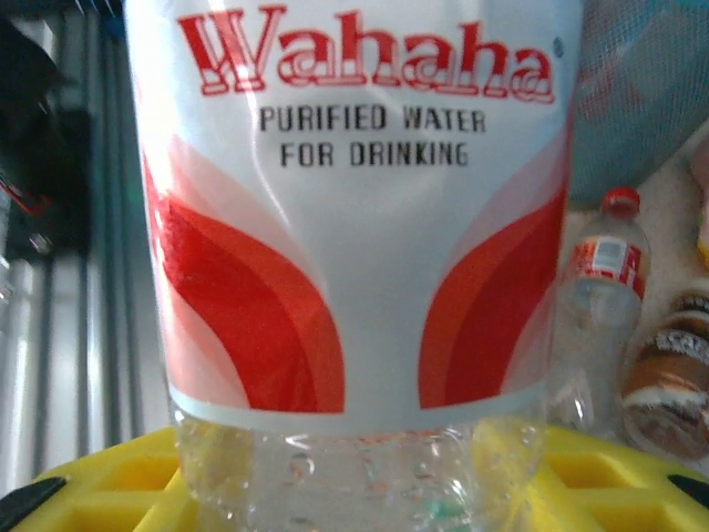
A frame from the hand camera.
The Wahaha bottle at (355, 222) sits 4.7cm from the camera.
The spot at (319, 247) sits 4.7cm from the camera.
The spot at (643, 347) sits 32.7cm from the camera.
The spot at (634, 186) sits 42.2cm from the camera.
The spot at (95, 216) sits 42.0cm from the camera.
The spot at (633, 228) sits 36.8cm from the camera.
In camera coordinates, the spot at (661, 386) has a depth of 29.1cm.
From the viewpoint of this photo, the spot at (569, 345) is 35.6cm away.
